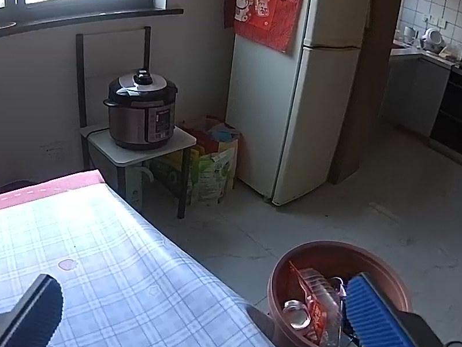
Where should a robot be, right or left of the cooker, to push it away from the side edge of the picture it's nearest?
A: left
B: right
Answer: A
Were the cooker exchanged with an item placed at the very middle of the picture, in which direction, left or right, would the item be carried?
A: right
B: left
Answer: B
